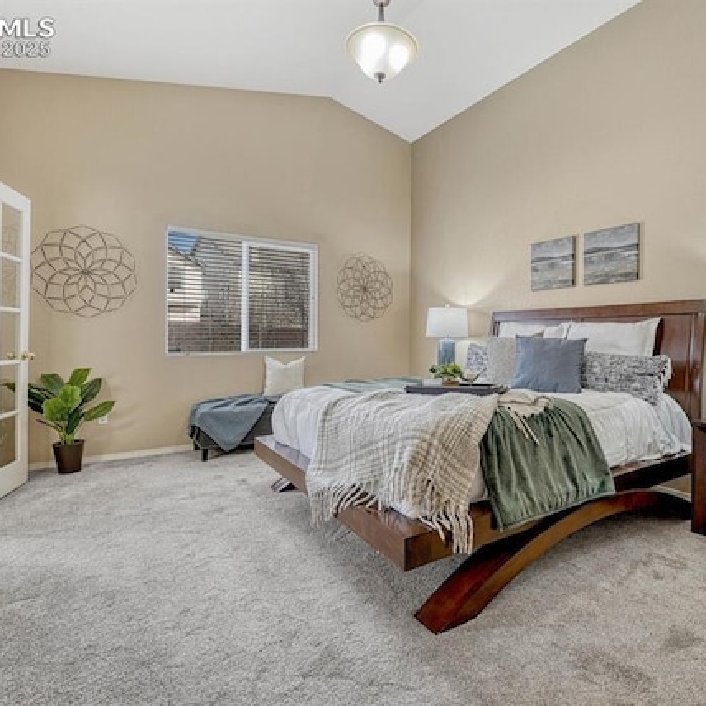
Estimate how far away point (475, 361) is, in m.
3.87
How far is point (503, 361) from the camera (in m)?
3.56
